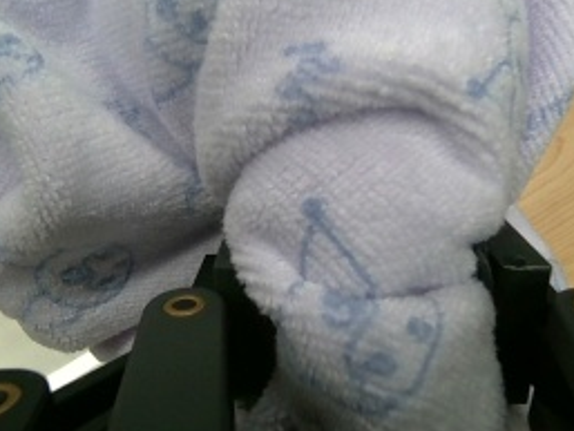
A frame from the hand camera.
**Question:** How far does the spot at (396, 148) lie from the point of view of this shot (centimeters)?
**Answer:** 6.5 centimeters

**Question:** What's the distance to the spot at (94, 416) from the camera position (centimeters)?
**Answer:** 7.1 centimeters

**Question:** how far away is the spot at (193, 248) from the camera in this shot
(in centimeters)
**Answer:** 11.1 centimeters

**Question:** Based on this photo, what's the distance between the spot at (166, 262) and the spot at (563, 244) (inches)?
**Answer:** 10.6 inches

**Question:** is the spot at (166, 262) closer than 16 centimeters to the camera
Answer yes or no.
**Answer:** yes

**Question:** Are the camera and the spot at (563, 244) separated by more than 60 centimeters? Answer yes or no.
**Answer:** no

